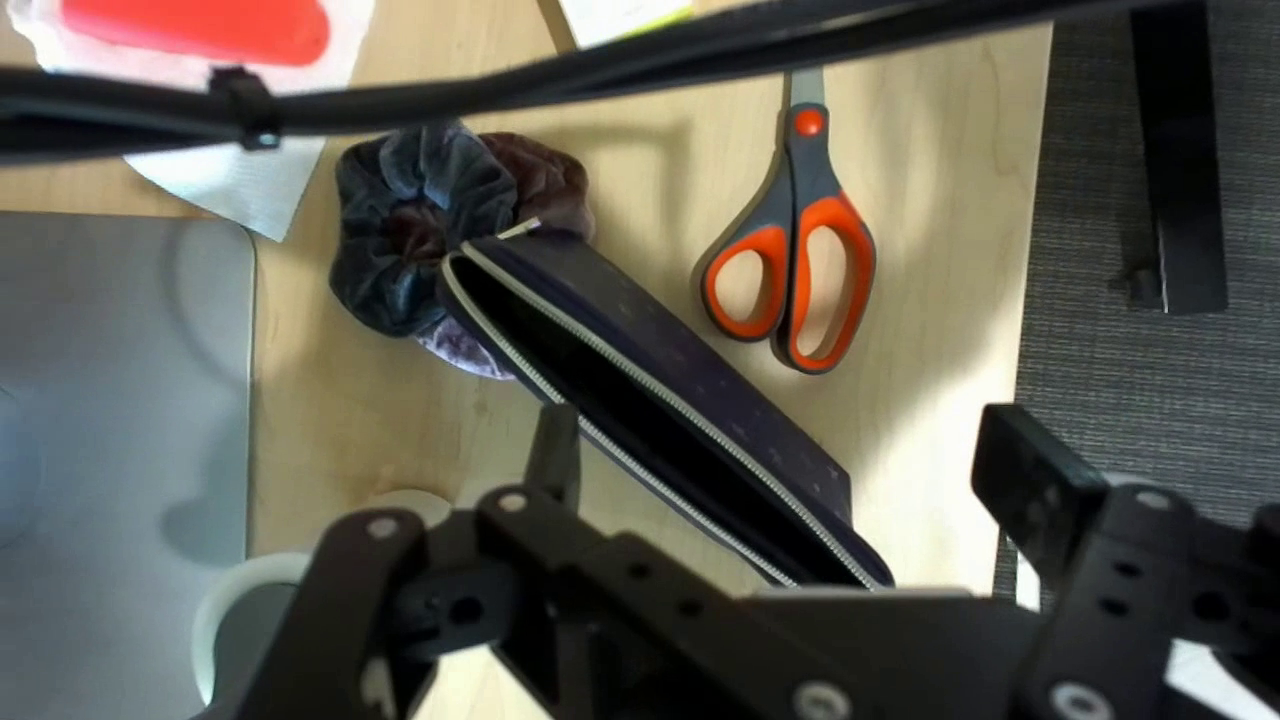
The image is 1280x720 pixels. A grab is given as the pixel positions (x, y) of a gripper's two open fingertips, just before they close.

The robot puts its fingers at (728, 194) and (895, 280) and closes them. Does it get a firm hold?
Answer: Yes

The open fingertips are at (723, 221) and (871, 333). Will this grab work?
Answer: Yes

